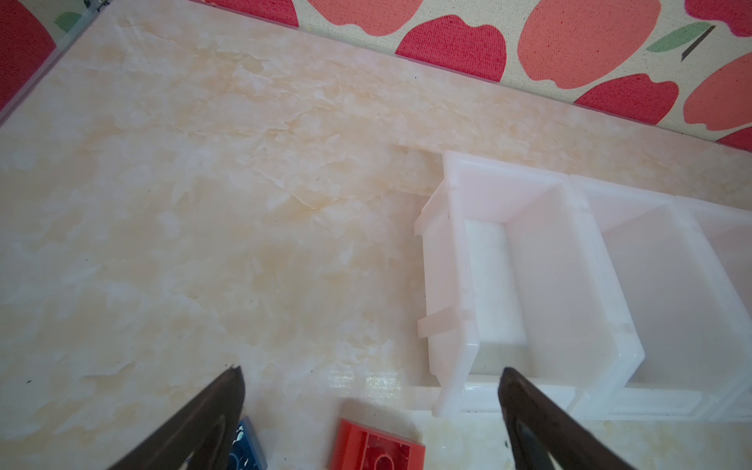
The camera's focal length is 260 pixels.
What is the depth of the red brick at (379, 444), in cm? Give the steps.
True span: about 6.0 cm
Edge pixels: (334, 444), (421, 444)
Apparent span = 421 - 334 = 87 px
Distance = focal length * true span / apparent span = 260 * 6.0 / 87 = 17.9 cm
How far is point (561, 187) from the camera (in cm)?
23.0
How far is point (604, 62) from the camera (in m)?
0.420
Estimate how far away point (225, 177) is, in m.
0.251
